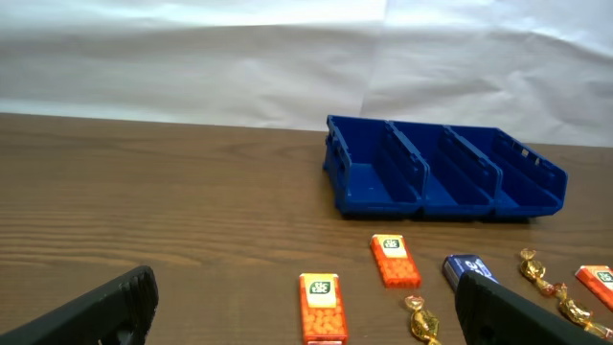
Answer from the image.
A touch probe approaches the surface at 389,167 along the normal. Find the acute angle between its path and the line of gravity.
~87 deg
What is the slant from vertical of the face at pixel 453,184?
~3 deg
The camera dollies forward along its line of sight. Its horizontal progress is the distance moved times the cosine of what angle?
~31 deg
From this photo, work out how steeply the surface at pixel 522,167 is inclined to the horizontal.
~88 deg
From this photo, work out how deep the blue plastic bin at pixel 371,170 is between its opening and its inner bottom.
~80 millimeters
